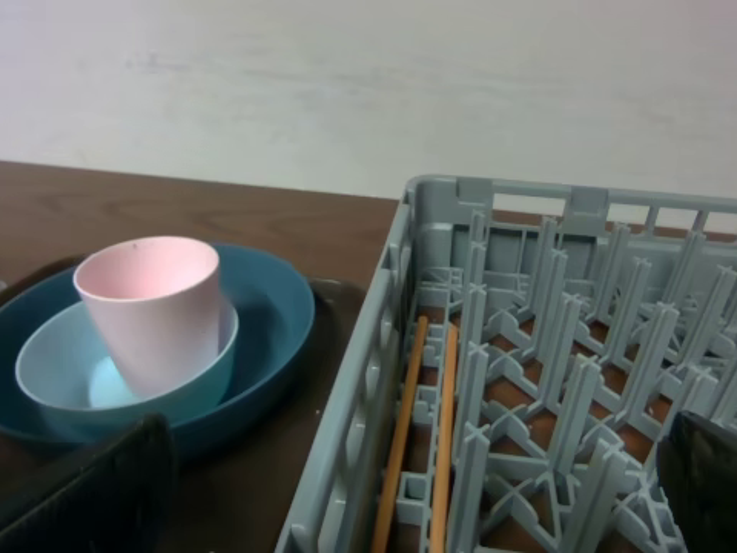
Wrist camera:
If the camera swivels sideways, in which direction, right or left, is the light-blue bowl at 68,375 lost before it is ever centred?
right
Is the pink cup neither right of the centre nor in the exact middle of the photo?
yes
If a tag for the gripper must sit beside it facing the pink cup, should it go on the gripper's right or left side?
left
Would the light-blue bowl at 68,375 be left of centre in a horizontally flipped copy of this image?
no
